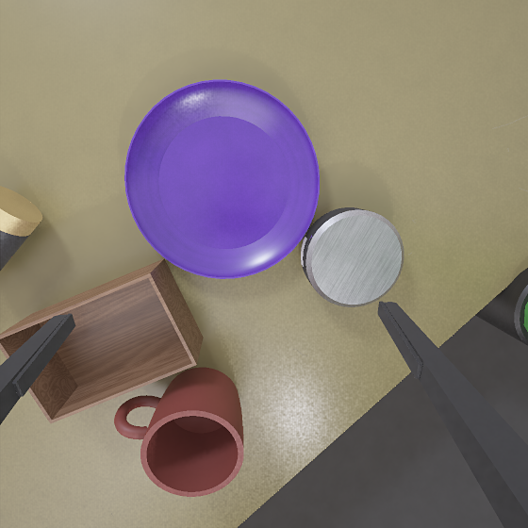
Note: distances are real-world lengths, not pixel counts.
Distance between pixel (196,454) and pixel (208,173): 260mm
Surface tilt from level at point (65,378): 90°
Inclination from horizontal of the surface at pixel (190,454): 87°
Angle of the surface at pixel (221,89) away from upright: 49°
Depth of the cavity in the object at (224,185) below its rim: 15mm
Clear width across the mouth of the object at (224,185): 156mm
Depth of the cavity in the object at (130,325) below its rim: 49mm
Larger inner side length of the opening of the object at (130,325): 128mm
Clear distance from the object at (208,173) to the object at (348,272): 4mm
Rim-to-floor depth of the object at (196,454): 65mm
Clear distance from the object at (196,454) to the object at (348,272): 122mm
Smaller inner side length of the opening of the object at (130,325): 79mm
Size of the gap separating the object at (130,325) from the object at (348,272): 113mm
